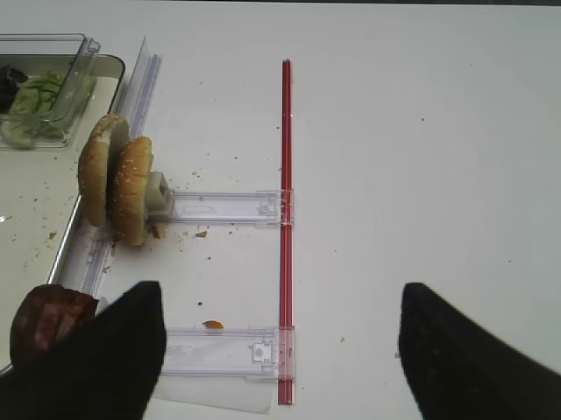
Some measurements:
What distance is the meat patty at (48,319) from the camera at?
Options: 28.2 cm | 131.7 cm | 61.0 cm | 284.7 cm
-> 28.2 cm
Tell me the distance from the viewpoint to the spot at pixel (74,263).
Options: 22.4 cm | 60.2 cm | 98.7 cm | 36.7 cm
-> 36.7 cm
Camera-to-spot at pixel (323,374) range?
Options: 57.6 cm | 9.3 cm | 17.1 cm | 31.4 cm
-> 31.4 cm
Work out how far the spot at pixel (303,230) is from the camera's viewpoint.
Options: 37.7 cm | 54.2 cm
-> 37.7 cm
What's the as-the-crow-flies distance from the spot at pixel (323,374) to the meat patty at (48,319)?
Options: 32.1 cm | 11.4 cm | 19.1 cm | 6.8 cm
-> 19.1 cm
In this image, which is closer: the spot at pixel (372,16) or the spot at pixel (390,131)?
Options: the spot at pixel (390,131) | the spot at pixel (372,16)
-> the spot at pixel (390,131)
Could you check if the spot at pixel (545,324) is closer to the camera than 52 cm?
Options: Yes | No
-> Yes
